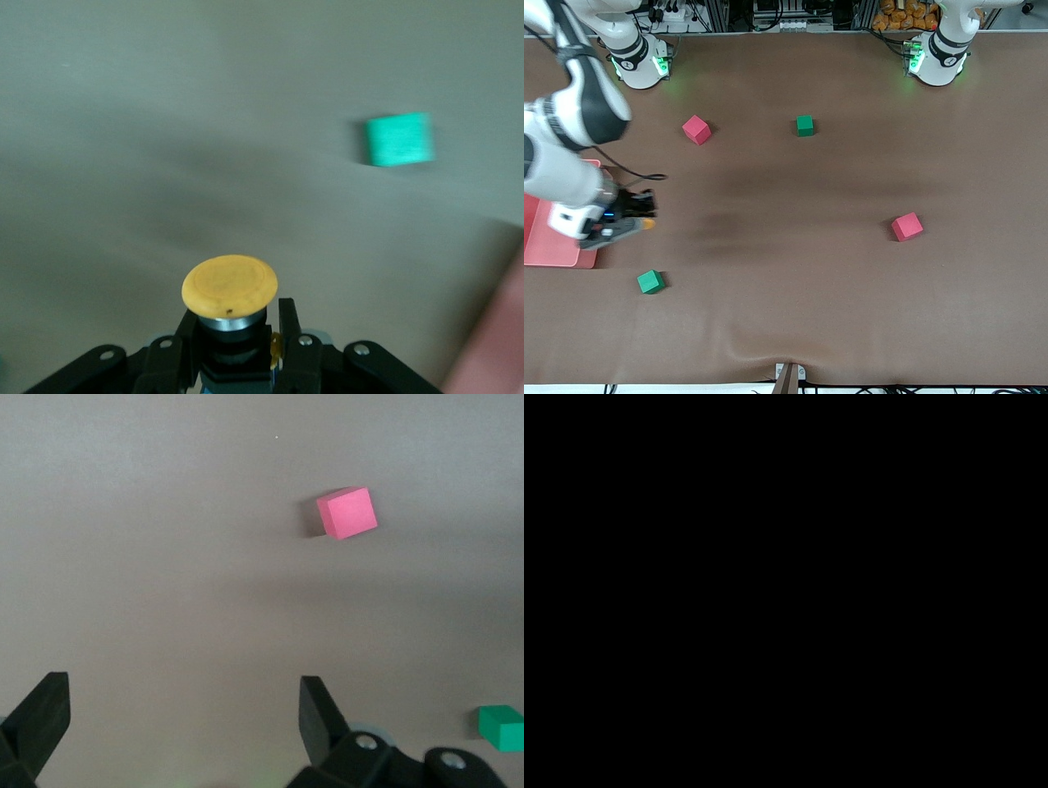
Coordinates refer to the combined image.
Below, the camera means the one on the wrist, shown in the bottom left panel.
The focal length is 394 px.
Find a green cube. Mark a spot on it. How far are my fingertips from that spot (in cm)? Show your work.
Where the fingertips would meet: pixel (185, 697), depth ≈ 16.4 cm
Green cube: pixel (505, 727), depth ≈ 62.2 cm
Forward = object depth - fingertip depth = 62.2 - 16.4 = 45.8 cm
Right of the fingertips ≈ 48.3 cm
Down from the fingertips ≈ 22.3 cm
Total distance = √(forward² + right² + down²) = √(45.8² + 48.3² + 22.3²) = 70.2 cm
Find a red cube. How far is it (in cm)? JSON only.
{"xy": [348, 513], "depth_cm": 55.7}
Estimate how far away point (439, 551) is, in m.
0.62
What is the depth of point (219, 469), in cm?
60.9
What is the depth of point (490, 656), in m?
0.66
